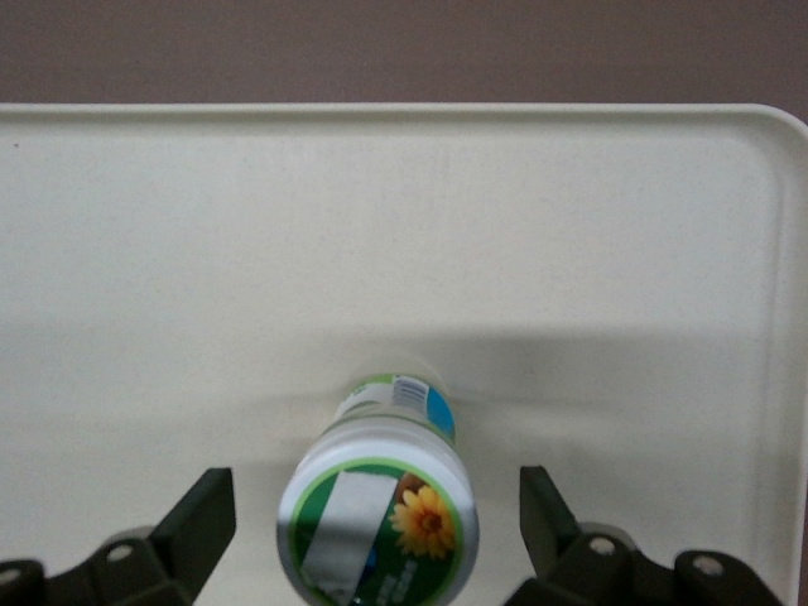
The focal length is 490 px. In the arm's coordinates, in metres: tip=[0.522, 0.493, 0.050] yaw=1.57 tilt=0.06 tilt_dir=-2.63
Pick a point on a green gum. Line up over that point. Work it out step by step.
Green gum: pixel (379, 511)
Going straight down, the gripper lands at: (379, 470)
Error right in the picture ≈ 0.003 m
Error up in the picture ≈ 0.001 m
Picture right, in the arm's axes = (cos(yaw), sin(yaw)) = (cos(1.57), sin(1.57)) = (0.001, 1.000)
Picture up, in the arm's axes = (-sin(yaw), cos(yaw)) = (-1.000, 0.001)
Move = error right × picture right + error up × picture up = 0.003 × (0.001, 1.000) + 0.001 × (-1.000, 0.001) = (-0.001, 0.003) m
Target = tip + move = (0.522, 0.493) + (-0.001, 0.003) = (0.521, 0.496) m
Length of the move = √((-0.001)² + 0.003²) = 0.003 m
Lined up before the move (within 0.02 m)? 0.003 < 0.02, so yes
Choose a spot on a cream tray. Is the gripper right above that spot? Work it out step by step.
Cream tray: pixel (606, 253)
Going straight down, the gripper lands at: (379, 470)
Error right in the picture ≈ 0.091 m
Error up in the picture ≈ 0.069 m
Picture right, in the arm's axes = (cos(yaw), sin(yaw)) = (cos(1.57), sin(1.57)) = (0.001, 1.000)
Picture up, in the arm's axes = (-sin(yaw), cos(yaw)) = (-1.000, 0.001)
Move = error right × picture right + error up × picture up = 0.091 × (0.001, 1.000) + 0.069 × (-1.000, 0.001) = (-0.069, 0.091) m
Target = tip + move = (0.522, 0.493) + (-0.069, 0.091) = (0.453, 0.584) m
Length of the move = √((-0.069)² + 0.091²) = 0.114 m
Lined up (within 0.02 m)? 0.114 ≥ 0.02, so no
